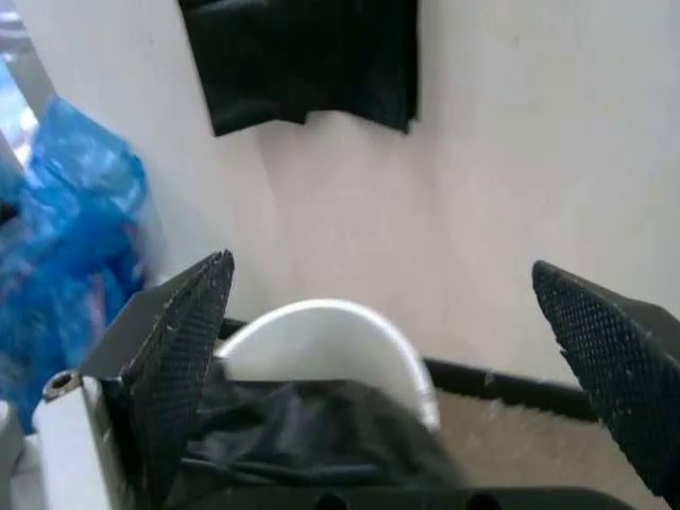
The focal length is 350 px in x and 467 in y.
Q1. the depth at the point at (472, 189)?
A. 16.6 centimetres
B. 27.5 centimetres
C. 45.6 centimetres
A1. C

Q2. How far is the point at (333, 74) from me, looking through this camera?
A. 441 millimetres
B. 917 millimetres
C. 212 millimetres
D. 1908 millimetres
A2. A

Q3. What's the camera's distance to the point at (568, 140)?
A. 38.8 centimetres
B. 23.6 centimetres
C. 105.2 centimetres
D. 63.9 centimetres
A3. A

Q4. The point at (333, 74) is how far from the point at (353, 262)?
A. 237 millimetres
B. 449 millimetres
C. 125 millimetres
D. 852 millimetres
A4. A

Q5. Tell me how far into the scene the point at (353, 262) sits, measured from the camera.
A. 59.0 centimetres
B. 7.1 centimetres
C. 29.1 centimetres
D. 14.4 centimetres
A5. A

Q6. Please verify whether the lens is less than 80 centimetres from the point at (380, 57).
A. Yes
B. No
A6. A

